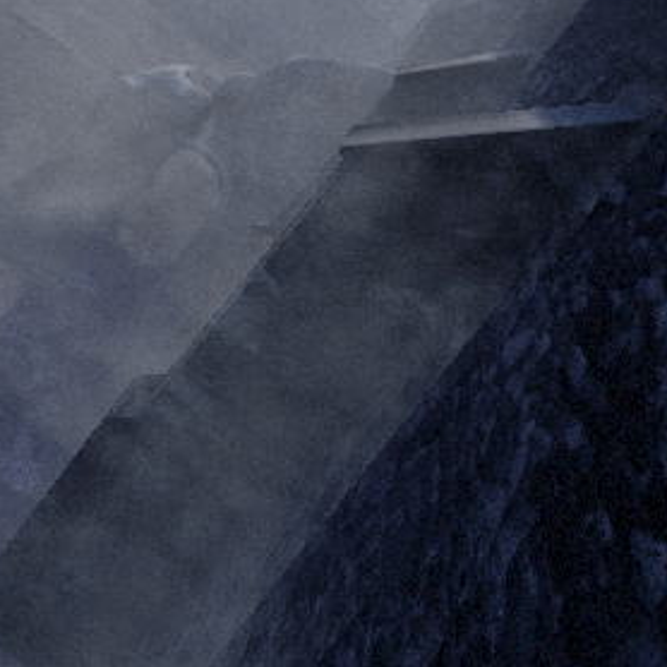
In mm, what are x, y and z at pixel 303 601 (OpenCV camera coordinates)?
(-148, 1230, 3959)

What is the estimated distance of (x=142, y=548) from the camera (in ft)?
19.2

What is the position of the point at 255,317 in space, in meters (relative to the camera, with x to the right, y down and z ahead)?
(-0.50, -0.13, 4.90)

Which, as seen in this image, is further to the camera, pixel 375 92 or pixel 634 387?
pixel 375 92

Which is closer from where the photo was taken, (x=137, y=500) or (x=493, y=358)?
(x=493, y=358)

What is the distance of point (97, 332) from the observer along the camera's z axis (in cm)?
974

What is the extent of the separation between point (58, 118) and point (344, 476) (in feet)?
35.1

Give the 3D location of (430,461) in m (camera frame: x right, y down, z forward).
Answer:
(0.44, 0.55, 3.68)

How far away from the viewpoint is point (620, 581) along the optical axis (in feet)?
7.12

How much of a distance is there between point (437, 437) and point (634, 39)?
10.8 feet

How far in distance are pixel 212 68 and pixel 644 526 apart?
69.2ft

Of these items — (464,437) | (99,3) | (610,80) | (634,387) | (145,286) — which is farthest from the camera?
(99,3)

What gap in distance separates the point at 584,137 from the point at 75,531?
4.42m

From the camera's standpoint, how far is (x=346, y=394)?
199 inches

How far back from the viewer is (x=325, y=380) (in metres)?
5.03

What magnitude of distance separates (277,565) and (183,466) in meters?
1.18

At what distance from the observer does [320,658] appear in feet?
11.2

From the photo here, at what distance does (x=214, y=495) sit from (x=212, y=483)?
95 millimetres

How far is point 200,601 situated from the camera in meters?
5.51

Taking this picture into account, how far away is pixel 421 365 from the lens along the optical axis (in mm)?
4647

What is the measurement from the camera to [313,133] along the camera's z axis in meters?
12.0

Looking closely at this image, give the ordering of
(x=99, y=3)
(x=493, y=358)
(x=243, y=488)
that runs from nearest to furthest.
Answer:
(x=493, y=358) → (x=243, y=488) → (x=99, y=3)

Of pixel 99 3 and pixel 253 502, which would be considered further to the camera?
pixel 99 3
